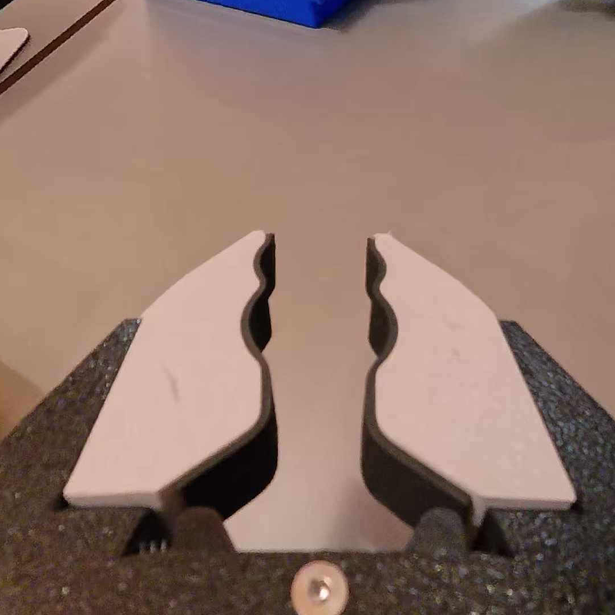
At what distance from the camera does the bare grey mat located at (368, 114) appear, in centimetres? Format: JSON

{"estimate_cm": 30.6}

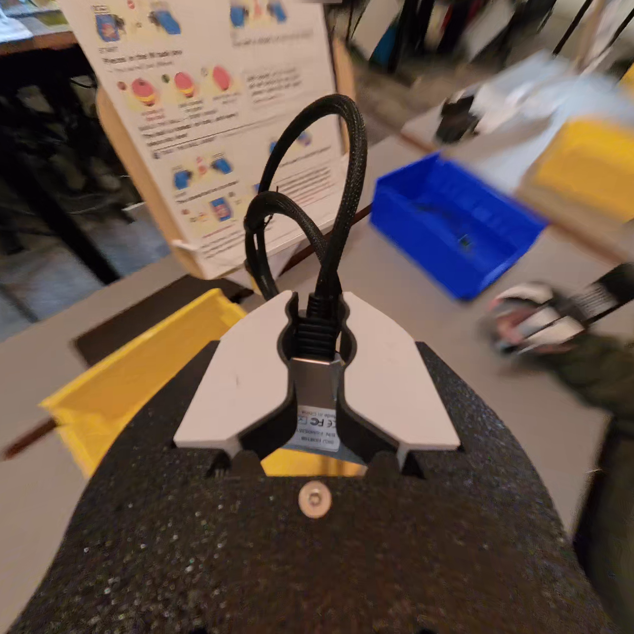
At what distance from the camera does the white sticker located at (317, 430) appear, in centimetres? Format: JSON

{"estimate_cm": 12.5}

